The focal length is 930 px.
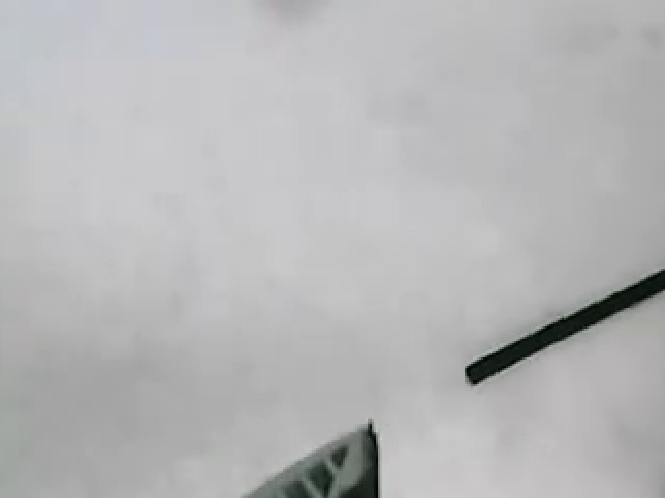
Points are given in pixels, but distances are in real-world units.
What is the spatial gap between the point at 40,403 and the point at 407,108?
0.375ft

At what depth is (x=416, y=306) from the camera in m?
0.216

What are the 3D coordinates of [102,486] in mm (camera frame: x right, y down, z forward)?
(-56, 58, 233)

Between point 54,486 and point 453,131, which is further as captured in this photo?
point 54,486

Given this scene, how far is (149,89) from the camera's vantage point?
0.224m

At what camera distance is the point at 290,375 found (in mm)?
222

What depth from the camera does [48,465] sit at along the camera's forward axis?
23.5cm

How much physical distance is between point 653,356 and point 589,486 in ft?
0.111

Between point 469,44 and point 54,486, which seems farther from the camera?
point 54,486

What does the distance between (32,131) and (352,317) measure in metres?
0.087

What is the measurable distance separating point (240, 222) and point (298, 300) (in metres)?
0.023

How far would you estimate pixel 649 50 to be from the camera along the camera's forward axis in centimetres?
20.2

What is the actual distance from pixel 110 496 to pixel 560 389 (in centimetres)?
11.2

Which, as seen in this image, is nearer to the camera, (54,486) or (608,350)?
(608,350)

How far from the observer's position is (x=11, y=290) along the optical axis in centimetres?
23.5

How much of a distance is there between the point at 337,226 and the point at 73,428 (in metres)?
0.082

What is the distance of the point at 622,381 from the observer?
207mm

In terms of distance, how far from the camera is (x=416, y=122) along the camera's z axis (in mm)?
213

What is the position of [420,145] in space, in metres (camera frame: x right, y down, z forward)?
(0.020, -0.024, 0.213)

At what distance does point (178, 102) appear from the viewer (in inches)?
8.79

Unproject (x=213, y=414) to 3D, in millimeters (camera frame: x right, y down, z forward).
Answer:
(-28, 40, 226)
